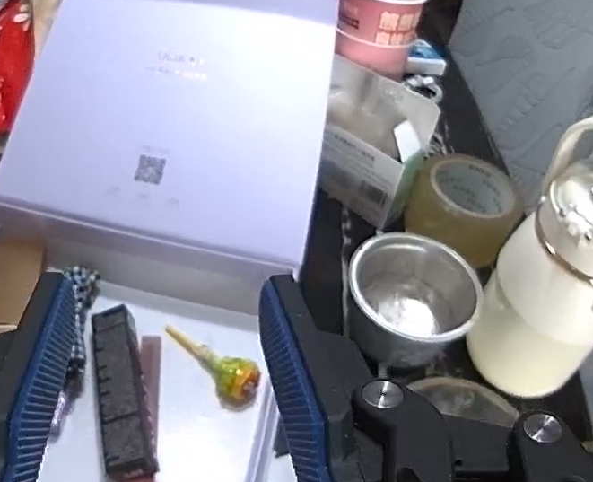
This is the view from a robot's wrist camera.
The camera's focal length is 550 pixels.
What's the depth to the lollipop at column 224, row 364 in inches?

13.2 inches

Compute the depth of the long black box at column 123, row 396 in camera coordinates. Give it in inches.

11.6 inches

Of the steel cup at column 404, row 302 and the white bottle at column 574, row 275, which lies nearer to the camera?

The white bottle

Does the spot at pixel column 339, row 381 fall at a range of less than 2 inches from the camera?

No

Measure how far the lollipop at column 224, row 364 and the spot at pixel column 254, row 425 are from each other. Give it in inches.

1.7 inches

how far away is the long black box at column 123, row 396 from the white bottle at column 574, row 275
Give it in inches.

10.6 inches

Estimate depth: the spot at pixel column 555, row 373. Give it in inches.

13.6 inches

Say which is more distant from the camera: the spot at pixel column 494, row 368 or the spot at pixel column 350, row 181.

The spot at pixel column 350, row 181

